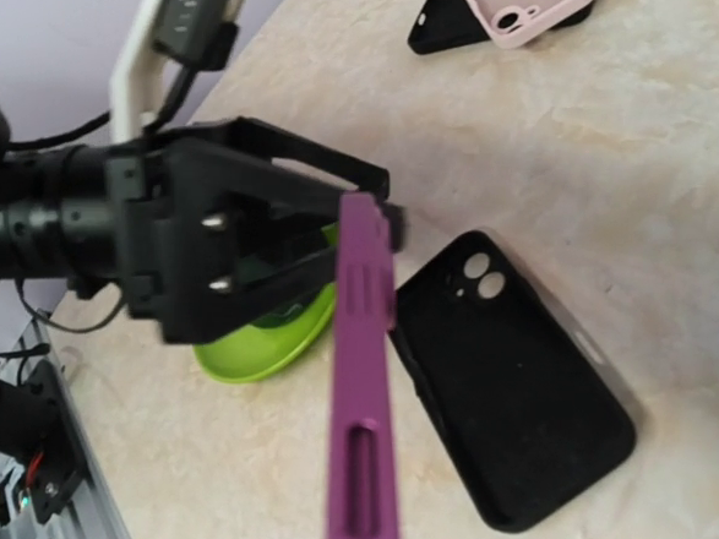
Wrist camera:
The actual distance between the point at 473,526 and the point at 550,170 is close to 192 mm.
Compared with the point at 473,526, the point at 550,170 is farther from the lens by 72 mm.
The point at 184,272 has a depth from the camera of 194 mm.
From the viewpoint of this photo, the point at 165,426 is 439 mm away.
